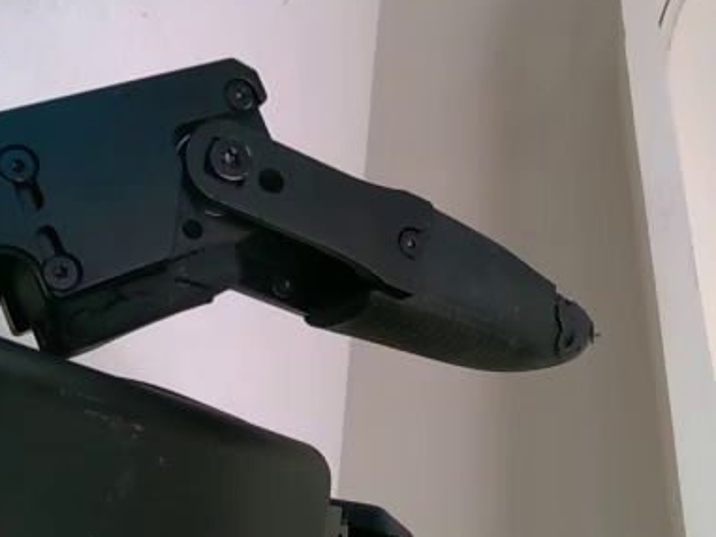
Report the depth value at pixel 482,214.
77.0cm
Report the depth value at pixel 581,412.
65.8cm
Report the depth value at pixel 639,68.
71.3cm
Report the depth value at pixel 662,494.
62.2cm
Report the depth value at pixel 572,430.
65.2cm
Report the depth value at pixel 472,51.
84.6cm
